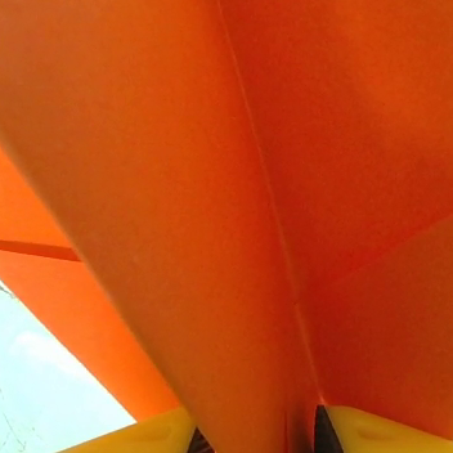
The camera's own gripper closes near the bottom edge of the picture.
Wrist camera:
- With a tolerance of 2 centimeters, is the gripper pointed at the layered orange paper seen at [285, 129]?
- No
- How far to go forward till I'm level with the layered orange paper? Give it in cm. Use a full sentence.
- The forward offset of the layered orange paper from the gripper's fingertips along the approach axis is 1.6 centimeters.
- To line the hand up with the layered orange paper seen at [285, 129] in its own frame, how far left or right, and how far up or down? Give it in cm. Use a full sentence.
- The in-plane displacement from the gripper axis to the layered orange paper seen at [285, 129] amounts to 0.3 centimeters to the right and 5.2 centimeters up.
